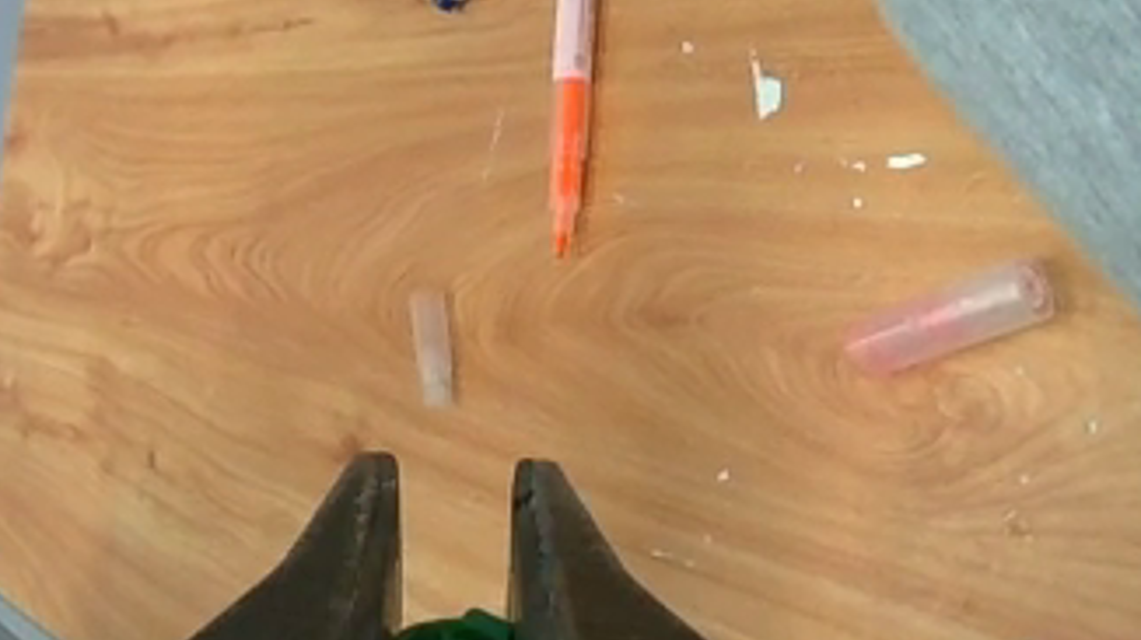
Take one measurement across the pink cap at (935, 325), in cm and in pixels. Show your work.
Actual size ≈ 4.0 cm
Edges: (849, 356), (1050, 285)
Size in the image = √((1050 - 849)² + (356 - 285)²) = 213 px
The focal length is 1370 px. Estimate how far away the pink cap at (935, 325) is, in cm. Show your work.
Distance from the camera = focal length · actual size / size in the image = 1370 · 4.0 / 213 = 25.7 cm
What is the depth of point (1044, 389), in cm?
24.7
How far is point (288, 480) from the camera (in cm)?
43.9
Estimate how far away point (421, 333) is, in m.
0.382
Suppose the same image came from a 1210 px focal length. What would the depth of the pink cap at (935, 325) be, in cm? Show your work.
Distance from the camera = focal length · actual size / size in the image = 1210 · 4.0 / 213 = 22.7 cm
